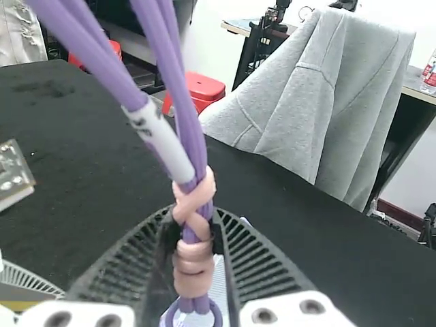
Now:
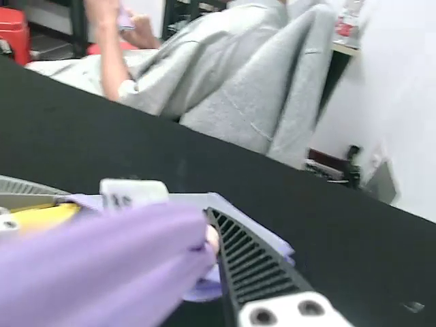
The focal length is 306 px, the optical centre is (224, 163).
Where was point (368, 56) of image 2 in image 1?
out of view
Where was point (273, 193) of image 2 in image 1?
[352, 245]
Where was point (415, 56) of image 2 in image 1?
out of view
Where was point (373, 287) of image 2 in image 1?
out of view
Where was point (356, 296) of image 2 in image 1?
out of view
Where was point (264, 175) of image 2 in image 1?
[343, 223]
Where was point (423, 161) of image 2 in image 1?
out of view
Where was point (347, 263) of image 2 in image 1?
out of view
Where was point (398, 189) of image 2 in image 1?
out of view
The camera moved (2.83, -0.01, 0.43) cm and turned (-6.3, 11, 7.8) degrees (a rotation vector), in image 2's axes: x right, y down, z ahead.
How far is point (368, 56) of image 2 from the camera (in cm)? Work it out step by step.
Same point in image 1: out of view, so can't triangulate
Estimated depth ~ 167.1 cm
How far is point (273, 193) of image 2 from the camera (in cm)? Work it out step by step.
Same point in image 1: (352, 245)
Lens distortion: small
With the camera's turn undone = (352, 245) rotated by (6.3, -11, -7.8) degrees = (292, 193)
Shift in x = 292 - 273 = 19 px
Pixels from centre = 292 - 224 = 68 px
Depth = (focal length * move right - pixels from centre * move ahead) / shift = (306 * 2.83 - 68 * 0.43) / 19 = (865.98 - 29.24) / 19 = 836.74 / 19 = 44.0 cm
